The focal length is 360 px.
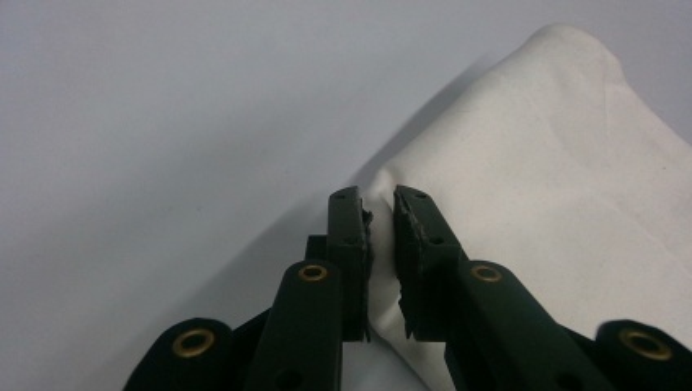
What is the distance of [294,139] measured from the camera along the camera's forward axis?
0.450ft

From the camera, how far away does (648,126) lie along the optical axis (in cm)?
11.0

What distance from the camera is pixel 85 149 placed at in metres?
0.122

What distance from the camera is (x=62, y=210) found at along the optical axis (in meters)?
0.111

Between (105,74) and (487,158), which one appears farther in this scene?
(105,74)

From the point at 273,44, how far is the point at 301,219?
85 millimetres

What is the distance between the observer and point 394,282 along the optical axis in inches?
3.32

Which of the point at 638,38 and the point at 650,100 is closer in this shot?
the point at 650,100

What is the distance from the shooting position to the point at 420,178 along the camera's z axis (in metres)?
0.088

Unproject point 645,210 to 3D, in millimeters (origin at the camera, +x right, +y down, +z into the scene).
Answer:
(86, 4, 101)

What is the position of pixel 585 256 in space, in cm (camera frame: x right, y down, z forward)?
(6.3, 1.6, 9.3)

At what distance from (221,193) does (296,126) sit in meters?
0.040

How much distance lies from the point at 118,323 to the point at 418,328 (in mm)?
84

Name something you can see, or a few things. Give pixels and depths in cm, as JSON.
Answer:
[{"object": "cloth", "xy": [531, 188], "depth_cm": 9.6}]

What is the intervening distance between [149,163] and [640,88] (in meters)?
0.238

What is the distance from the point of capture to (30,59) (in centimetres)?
13.4

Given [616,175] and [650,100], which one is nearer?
[616,175]

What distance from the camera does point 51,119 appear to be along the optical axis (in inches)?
4.90
